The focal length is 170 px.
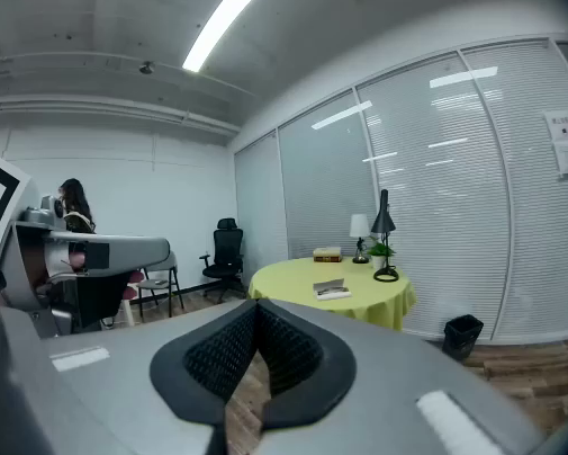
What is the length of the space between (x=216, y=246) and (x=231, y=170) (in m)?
1.41

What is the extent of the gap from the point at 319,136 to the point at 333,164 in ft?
1.22

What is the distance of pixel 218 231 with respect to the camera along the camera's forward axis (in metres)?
2.63

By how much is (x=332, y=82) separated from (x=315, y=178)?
3.685 feet

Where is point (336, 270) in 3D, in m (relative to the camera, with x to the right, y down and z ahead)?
(0.371, 0.304, 1.175)

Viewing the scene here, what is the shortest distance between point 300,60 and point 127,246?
2.74 m

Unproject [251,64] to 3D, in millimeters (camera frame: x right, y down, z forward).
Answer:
(-440, -2592, 1982)

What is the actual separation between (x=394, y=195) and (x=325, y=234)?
77.7 centimetres

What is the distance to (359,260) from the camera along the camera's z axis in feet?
4.33

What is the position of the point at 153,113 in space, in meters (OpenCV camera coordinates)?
(-1.772, -1.572, 1.615)

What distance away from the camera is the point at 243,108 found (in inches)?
100.06

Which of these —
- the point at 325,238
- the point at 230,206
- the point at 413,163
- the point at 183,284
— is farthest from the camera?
the point at 230,206

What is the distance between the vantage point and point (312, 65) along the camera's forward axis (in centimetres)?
159.3

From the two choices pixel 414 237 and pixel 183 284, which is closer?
pixel 414 237

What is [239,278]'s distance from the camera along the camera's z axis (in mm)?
2861

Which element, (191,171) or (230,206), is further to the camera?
(230,206)

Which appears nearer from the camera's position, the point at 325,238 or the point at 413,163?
the point at 413,163

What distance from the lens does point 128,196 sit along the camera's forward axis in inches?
70.01

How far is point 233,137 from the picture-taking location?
9.203 feet

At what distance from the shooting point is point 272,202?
2302 millimetres

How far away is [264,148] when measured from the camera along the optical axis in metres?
2.31

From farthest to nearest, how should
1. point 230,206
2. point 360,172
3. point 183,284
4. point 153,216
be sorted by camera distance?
point 230,206
point 183,284
point 153,216
point 360,172

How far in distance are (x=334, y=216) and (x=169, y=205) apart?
2309mm
